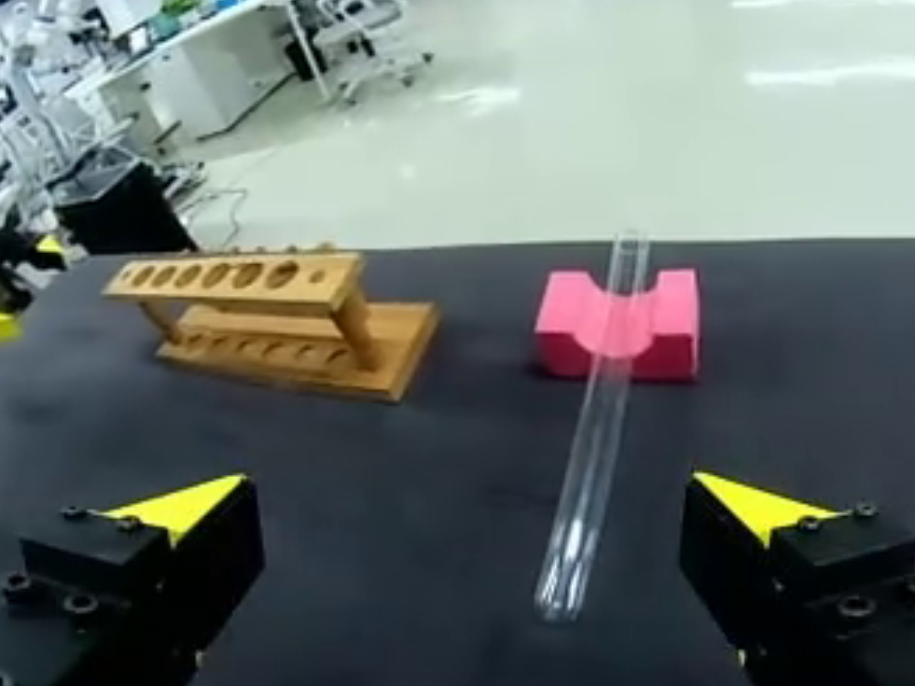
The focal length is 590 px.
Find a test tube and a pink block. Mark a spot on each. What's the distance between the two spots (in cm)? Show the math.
Test tube: pixel (583, 505), depth ≈ 25.1 cm
Pink block: pixel (656, 331), depth ≈ 27.1 cm
Offset across the image ≈ 8.5 cm
Depth offset = 27.1 - 25.1 = 2.0 cm
Distance = sqrt(offset across the image^2 + depth offset^2) = sqrt(8.5^2 + 2.0^2) = 8.7 cm
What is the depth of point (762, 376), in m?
0.272
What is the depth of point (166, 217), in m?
1.972
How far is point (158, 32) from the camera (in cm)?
349.1
